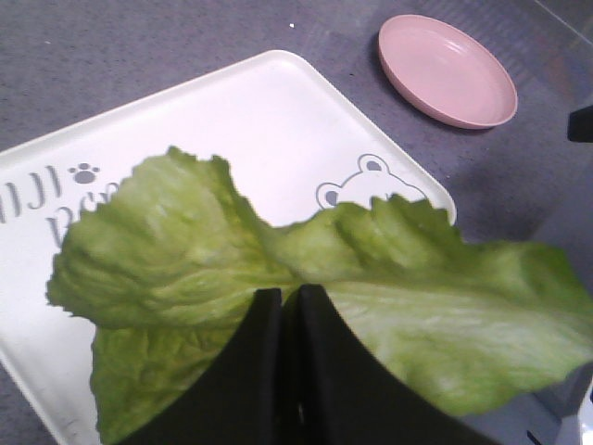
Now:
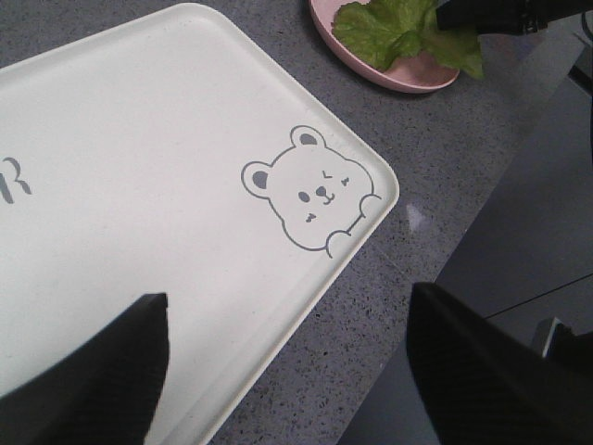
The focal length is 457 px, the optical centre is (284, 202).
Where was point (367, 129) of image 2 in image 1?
[427, 159]
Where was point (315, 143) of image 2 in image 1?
[380, 169]
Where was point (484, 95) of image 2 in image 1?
[539, 133]
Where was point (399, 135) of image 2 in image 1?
[456, 166]
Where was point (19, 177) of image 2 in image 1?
hidden
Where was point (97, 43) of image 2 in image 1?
[205, 82]
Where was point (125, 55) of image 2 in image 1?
[226, 92]
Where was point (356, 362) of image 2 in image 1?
hidden
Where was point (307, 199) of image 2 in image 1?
hidden
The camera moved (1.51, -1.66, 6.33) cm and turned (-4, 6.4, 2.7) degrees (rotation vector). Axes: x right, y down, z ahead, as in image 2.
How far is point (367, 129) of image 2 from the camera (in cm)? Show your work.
In image 1: (427, 159)
Lens distortion: small
Without the rotation = (427, 159) rotated by (4, -6.4, -2.7) degrees = (371, 123)
Disparity in y = 123 - 129 = -6 px, too small to triangulate
Estimated depth ~ 44.7 cm
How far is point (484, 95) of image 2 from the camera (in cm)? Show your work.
In image 1: (539, 133)
Lens distortion: small
Without the rotation = (539, 133) rotated by (4, -6.4, -2.7) degrees = (475, 94)
Disparity in x = 475 - 484 = -9 px, too small to triangulate
Estimated depth ~ 55.9 cm
